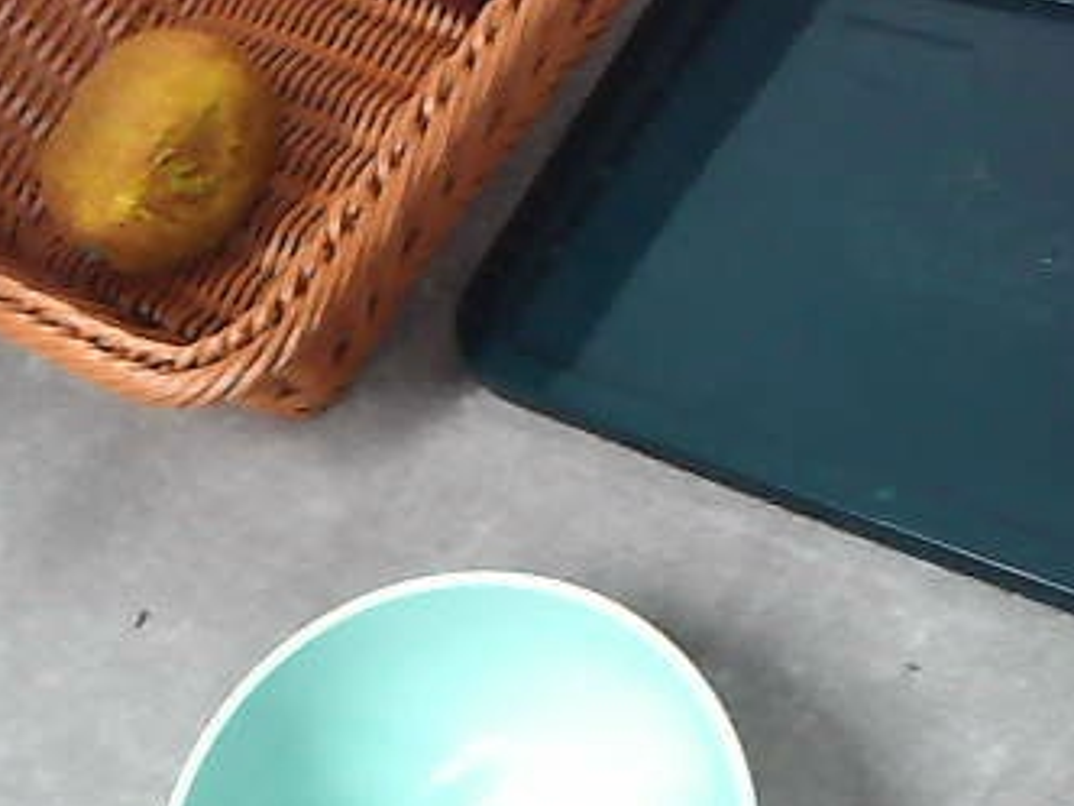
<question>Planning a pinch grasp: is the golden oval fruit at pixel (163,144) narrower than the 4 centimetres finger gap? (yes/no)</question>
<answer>No</answer>
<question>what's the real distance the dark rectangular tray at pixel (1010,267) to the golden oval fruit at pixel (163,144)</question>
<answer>21.8 centimetres</answer>
